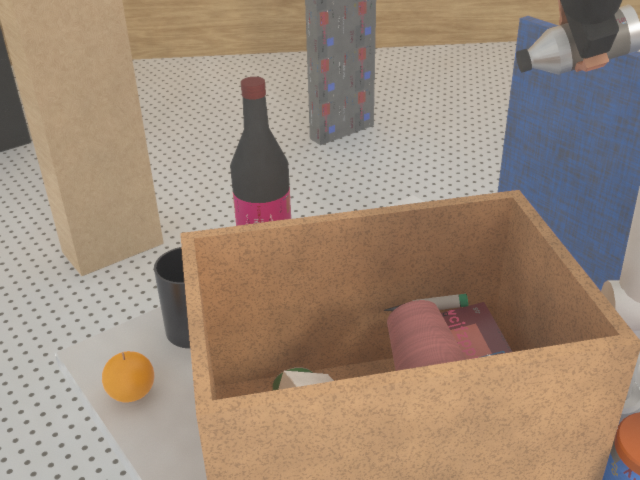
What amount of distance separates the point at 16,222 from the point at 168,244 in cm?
53.4

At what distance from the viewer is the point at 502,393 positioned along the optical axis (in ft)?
2.154

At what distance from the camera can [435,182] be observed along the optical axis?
2.619 meters

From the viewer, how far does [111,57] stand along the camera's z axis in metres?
1.974

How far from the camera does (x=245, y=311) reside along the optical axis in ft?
2.851

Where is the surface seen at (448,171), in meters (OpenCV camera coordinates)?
(0.449, -0.240, 2.678)

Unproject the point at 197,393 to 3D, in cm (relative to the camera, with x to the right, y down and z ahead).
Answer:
(-9.9, 12.4, 61.9)

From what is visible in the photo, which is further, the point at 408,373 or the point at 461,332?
the point at 461,332

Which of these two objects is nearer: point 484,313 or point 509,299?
point 484,313

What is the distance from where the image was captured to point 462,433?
67.6 centimetres

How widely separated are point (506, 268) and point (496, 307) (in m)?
0.068

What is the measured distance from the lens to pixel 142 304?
2.117m

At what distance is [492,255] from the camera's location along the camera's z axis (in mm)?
895

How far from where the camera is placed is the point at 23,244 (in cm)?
236.9

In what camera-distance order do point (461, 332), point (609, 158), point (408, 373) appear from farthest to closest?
point (609, 158) > point (461, 332) > point (408, 373)

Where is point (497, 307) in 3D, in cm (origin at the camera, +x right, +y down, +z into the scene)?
(21.8, 8.3, 94.2)

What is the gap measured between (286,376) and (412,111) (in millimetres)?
2400

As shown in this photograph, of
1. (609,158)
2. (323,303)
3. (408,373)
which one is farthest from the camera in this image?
(609,158)

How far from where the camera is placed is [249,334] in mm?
889

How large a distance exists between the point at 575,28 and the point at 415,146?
1888 mm

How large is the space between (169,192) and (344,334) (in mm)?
1792

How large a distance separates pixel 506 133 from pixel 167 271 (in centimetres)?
69.7
